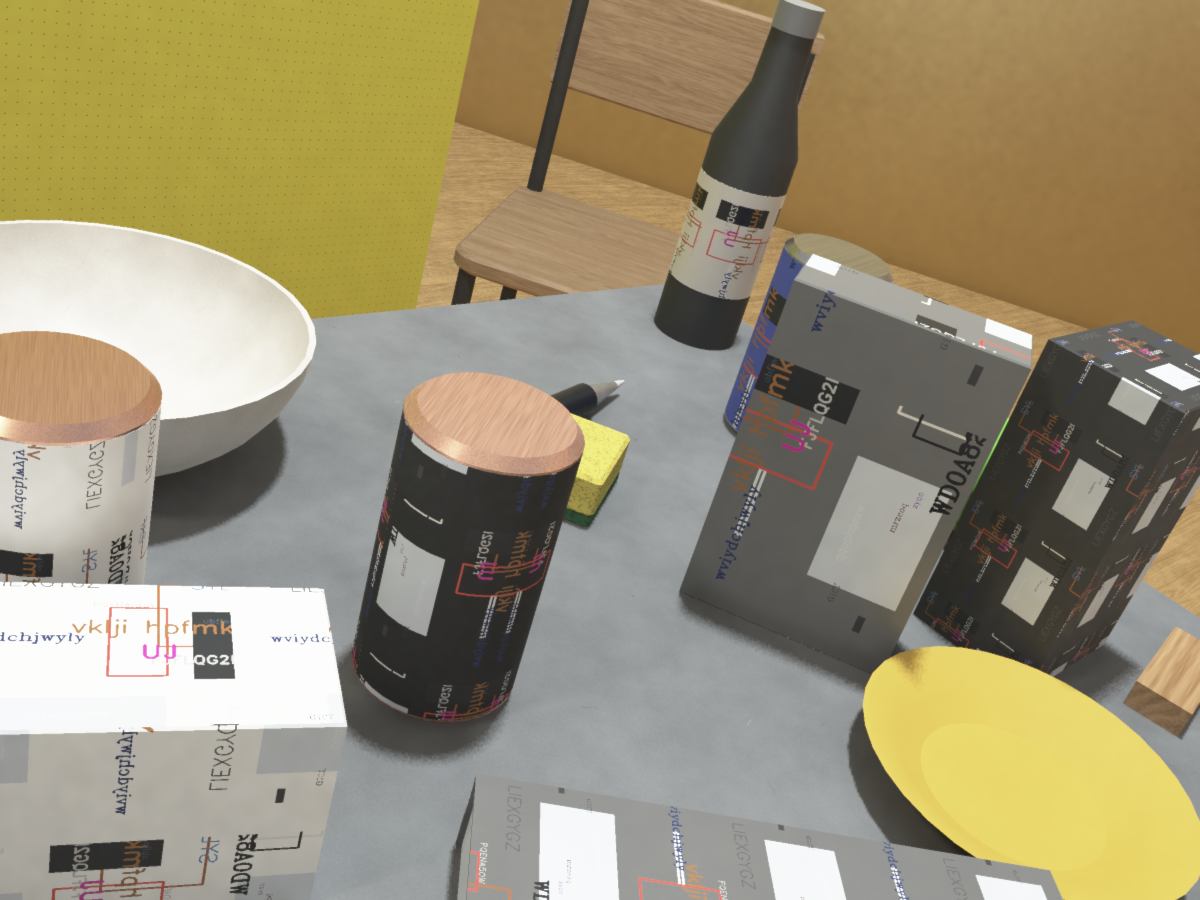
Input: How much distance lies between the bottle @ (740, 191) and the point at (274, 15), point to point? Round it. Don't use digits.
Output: forty-four centimetres
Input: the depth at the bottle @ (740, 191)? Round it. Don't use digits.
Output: seventy-nine centimetres
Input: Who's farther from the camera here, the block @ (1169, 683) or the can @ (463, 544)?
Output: the block
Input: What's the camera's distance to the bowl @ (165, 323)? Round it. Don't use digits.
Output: sixty-three centimetres
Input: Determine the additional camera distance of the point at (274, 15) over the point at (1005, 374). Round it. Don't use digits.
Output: forty-eight centimetres
